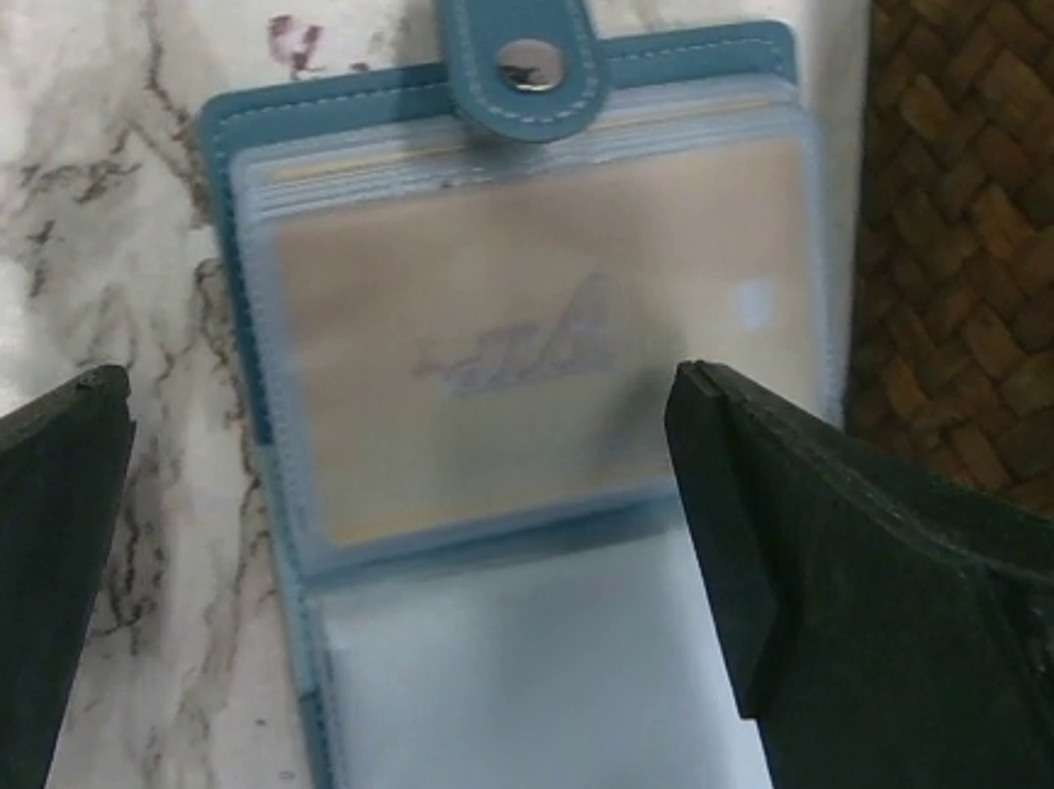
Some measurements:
<question>Along its longest axis, how long is the gold card? Tell me briefly.</question>
<answer>I'd put the gold card at 8.6 cm.</answer>
<question>Is the gold card more than 3 cm wide, edge to edge? Write 1 for yes and 0 for no.</question>
<answer>1</answer>
<question>How far from the camera would you say the card holder is? Tell me briefly.</question>
<answer>Maybe 14.8 cm.</answer>
<question>Distance, the woven tray at (1035, 198) to the gold card at (490, 337)? Tell me briefly.</question>
<answer>roughly 8.1 cm</answer>
